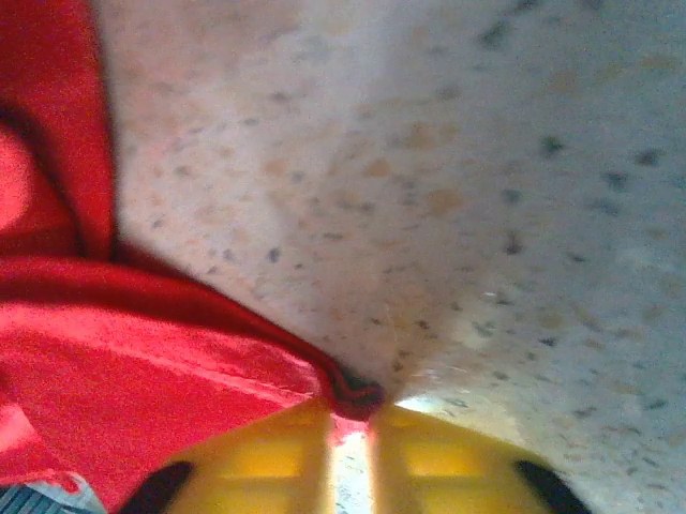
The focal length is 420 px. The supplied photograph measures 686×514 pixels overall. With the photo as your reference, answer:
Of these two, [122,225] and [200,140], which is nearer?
[200,140]

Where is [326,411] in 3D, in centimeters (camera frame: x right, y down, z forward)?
(-0.4, 2.9, 8.0)

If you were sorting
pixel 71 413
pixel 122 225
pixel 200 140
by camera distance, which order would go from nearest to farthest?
pixel 200 140 → pixel 122 225 → pixel 71 413

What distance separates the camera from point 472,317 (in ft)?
0.204

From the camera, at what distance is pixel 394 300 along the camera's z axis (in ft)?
0.215

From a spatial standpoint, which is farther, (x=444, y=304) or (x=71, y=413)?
(x=71, y=413)

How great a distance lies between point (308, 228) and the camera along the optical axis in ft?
0.201

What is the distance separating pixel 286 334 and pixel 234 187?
0.034 meters

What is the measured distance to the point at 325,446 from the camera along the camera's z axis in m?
0.068

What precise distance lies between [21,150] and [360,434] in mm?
86

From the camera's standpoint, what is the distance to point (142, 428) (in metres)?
0.126

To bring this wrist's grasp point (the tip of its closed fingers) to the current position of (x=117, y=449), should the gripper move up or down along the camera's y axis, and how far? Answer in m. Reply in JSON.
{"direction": "down", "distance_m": 0.030}

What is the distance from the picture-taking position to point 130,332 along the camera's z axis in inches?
3.49

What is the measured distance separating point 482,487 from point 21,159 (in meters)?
0.087

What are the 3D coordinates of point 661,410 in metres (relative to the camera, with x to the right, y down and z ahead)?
(0.047, 0.022, 0.061)

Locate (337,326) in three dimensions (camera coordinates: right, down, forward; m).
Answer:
(-0.001, 0.012, 0.076)

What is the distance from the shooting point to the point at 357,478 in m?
0.125

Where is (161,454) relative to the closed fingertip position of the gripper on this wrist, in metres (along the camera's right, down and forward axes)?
(-0.061, 0.029, 0.043)

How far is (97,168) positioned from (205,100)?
1.06 inches

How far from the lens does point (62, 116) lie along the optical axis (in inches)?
2.39

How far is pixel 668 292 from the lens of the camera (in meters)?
0.048

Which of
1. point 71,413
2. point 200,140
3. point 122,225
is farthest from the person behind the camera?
point 71,413

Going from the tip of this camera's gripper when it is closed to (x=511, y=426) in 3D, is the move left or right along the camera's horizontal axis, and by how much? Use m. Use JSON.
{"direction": "right", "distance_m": 0.030}

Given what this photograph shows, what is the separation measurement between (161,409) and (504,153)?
10.9cm

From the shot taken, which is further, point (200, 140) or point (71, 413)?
point (71, 413)

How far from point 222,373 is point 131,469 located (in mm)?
95

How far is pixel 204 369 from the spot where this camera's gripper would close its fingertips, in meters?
0.034
